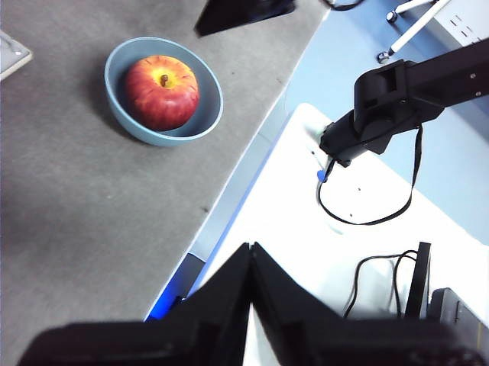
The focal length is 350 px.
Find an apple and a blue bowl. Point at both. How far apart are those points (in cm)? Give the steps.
Apple: pixel (162, 88), depth ≈ 34.1 cm
Blue bowl: pixel (136, 49), depth ≈ 36.3 cm
Gap across the image ≈ 5.7 cm
Depth gap = 36.3 - 34.1 = 2.2 cm
Total distance = sqrt(gap across the image^2 + depth gap^2) = sqrt(5.7^2 + 2.2^2) = 6.1 cm
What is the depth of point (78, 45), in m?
0.383
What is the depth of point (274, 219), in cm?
42.9
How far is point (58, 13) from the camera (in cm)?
38.4
